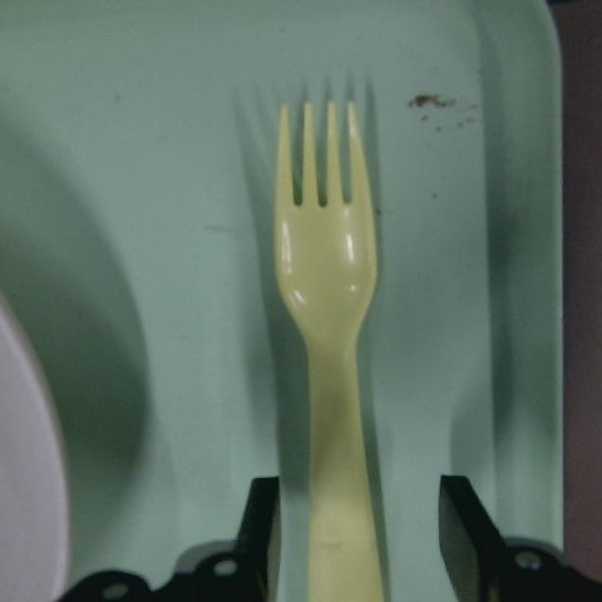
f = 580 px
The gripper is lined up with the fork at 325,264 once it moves 1.0cm to the left and 6.9cm up.
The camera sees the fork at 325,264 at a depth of 15.0cm.
